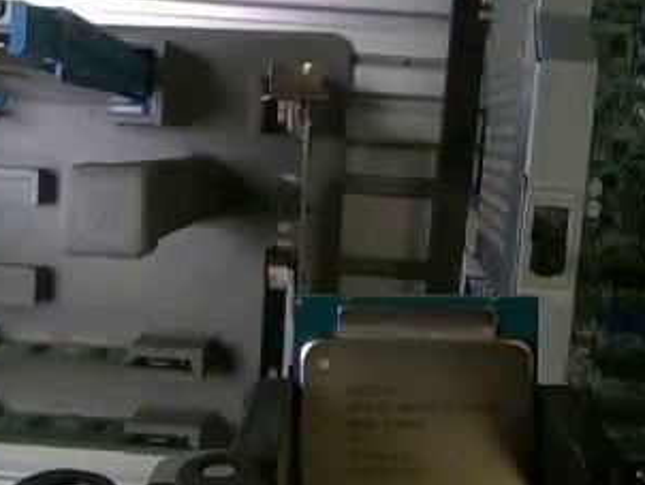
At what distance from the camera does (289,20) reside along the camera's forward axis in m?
0.399

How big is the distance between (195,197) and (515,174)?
0.166 m

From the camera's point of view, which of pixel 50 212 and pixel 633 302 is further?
pixel 50 212

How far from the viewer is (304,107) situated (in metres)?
0.323

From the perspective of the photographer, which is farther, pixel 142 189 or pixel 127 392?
pixel 127 392

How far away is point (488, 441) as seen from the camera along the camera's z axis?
13.9 centimetres

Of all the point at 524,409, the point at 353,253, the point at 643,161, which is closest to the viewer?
the point at 524,409

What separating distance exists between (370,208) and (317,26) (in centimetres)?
9.1

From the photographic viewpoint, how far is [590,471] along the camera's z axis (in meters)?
0.115

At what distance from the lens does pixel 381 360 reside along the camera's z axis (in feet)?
0.457

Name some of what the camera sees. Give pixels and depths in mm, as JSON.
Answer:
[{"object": "cpu", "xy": [411, 445], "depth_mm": 139}]

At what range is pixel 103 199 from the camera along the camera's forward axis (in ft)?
0.874

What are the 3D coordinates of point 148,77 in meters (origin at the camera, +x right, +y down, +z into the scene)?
(-0.075, -0.072, 0.363)

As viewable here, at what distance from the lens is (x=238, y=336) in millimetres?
407

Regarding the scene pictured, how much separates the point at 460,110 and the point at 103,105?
169mm

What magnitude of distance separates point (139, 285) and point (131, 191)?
0.152 m

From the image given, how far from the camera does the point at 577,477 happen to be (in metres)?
0.119

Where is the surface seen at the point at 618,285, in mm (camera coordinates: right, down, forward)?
(135, 19, 382)
